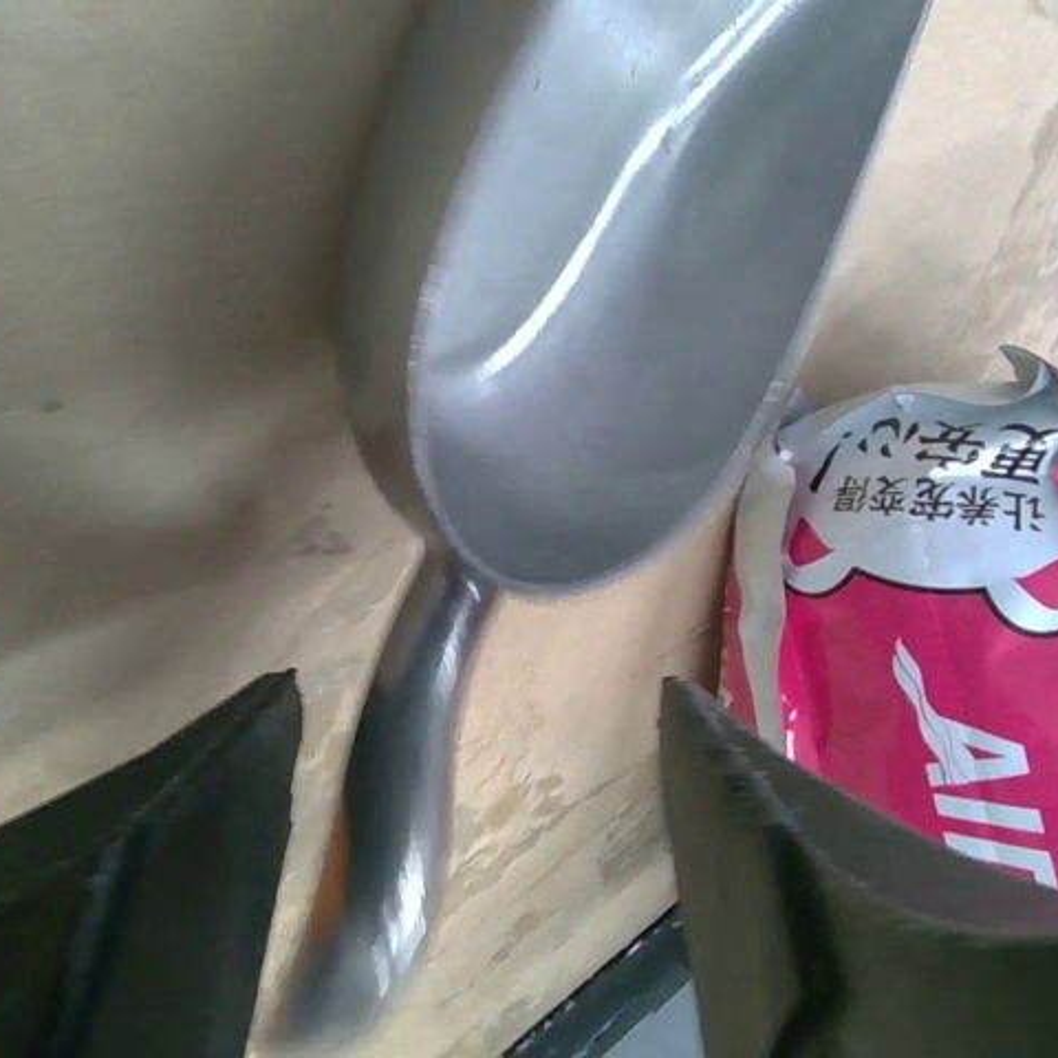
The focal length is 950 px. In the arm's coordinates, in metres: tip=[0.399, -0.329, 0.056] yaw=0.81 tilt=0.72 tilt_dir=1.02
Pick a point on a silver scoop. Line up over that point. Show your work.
Silver scoop: at (622, 144)
Where the gripper would land: (335, 556)
Gap right in the image ≈ 0.057 m
Gap up in the image ≈ 0.064 m
Image right, in the arm's axes = (cos(yaw), sin(yaw)) = (cos(0.81), sin(0.81)) = (0.689, 0.724)
Image up, in the arm's axes = (-sin(yaw), cos(yaw)) = (-0.724, 0.689)
Move = gap right × image right + gap up × image up = 0.057 × (0.689, 0.724) + 0.064 × (-0.724, 0.689) = (-0.007, 0.085) m
New position = tip + move = (0.399, -0.329) + (-0.007, 0.085) = (0.392, -0.244) m
Length of the move = √((-0.007)² + 0.085²) = 0.085 m
Lined up to begin with (within 0.02 m)? 0.085 ≥ 0.02, so no
